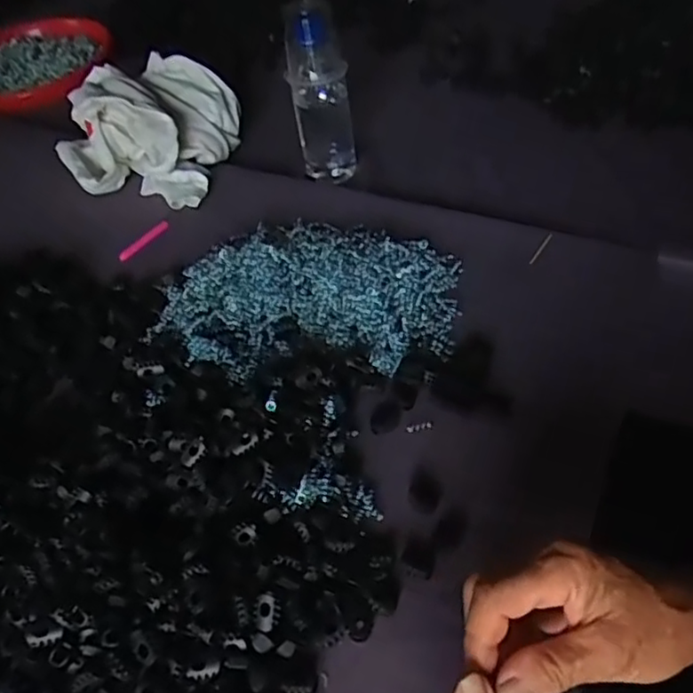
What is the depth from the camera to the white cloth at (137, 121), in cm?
74.0
